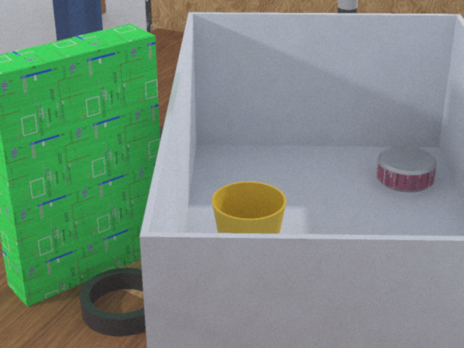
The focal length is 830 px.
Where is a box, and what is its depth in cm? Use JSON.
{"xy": [76, 157], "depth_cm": 93.7}
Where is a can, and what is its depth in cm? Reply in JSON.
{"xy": [406, 169], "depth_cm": 119.0}
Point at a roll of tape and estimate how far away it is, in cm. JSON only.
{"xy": [107, 319], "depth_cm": 92.1}
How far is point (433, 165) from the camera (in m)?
1.20
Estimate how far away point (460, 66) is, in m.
1.19
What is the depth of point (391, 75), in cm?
126.8
